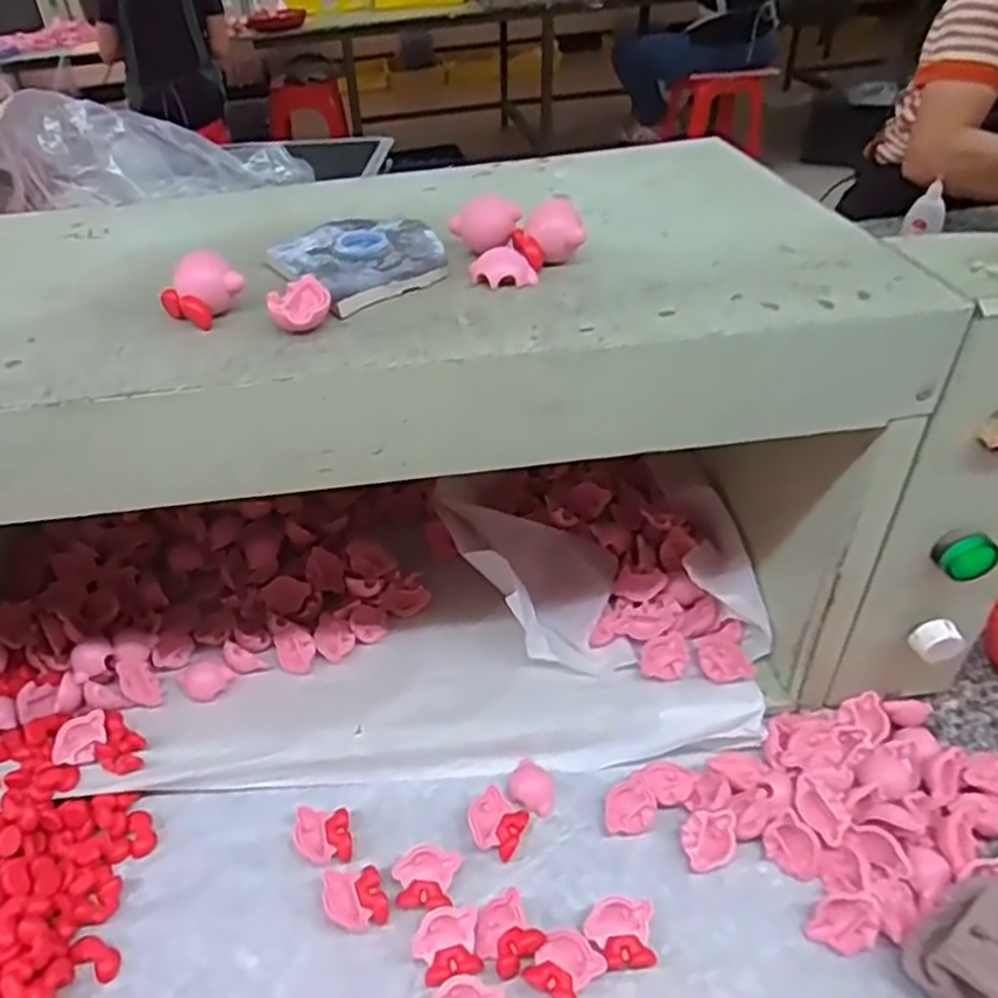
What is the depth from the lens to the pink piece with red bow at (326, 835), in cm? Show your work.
Opposite edges: (292, 835), (352, 835)
Actual size parallel to the image plane: about 3.7 cm
Apparent size = 352 - 292 = 60 px
Focal length: about 770 px
Depth = focal length * actual size / apparent size = 770 * 3.7 / 60 = 47.5 cm
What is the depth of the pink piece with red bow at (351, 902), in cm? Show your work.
Opposite edges: (322, 897), (388, 898)
Actual size parallel to the image plane: about 3.8 cm
Apparent size = sqrt((388 - 322)^2 + (898 - 897)^2) = 66 px
Depth = focal length * actual size / apparent size = 770 * 3.8 / 66 = 44.3 cm
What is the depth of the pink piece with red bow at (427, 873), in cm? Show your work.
Opposite edges: (392, 867), (460, 866)
Actual size parallel to the image plane: about 3.9 cm
Apparent size = sqrt((460 - 392)^2 + (867 - 866)^2) = 68 px
Depth = focal length * actual size / apparent size = 770 * 3.9 / 68 = 44.2 cm
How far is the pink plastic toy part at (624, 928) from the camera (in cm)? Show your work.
Opposite edges: (582, 932), (649, 932)
Actual size parallel to the image plane: about 3.6 cm
Apparent size = 649 - 582 = 67 px
Depth = focal length * actual size / apparent size = 770 * 3.6 / 67 = 41.4 cm
